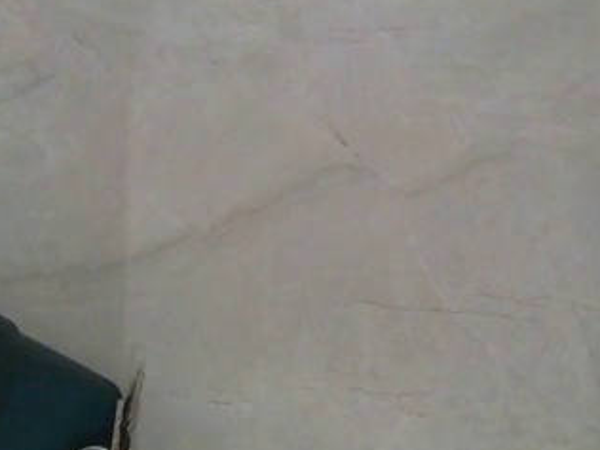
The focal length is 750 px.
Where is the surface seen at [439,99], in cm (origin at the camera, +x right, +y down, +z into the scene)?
(5.6, -5.0, 29.7)

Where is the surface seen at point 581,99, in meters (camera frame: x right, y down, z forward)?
(0.103, -0.046, 0.271)

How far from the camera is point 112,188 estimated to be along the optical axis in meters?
0.347

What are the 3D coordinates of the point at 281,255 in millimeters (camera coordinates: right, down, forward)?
(-7, 12, 291)

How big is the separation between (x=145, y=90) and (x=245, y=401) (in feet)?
0.579

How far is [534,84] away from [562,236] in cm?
6.7

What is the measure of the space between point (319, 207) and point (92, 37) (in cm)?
19.3

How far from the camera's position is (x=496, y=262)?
253 millimetres

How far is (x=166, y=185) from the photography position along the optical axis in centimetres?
33.5

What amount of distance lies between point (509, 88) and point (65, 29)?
0.261 m

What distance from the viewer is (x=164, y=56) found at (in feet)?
1.243

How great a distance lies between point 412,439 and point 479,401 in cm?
2.4

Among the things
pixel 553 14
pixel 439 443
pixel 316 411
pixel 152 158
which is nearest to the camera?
pixel 439 443

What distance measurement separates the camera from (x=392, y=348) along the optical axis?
253 mm

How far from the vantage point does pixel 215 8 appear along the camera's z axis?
0.381 m

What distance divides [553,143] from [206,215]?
5.59 inches

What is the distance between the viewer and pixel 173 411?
276mm

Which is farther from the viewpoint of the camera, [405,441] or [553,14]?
[553,14]

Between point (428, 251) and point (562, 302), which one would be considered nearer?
point (562, 302)

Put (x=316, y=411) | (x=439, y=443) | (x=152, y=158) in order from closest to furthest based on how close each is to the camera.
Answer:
(x=439, y=443) < (x=316, y=411) < (x=152, y=158)

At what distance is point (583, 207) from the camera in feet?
0.820

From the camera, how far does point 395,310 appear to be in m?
0.260

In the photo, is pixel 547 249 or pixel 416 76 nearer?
pixel 547 249
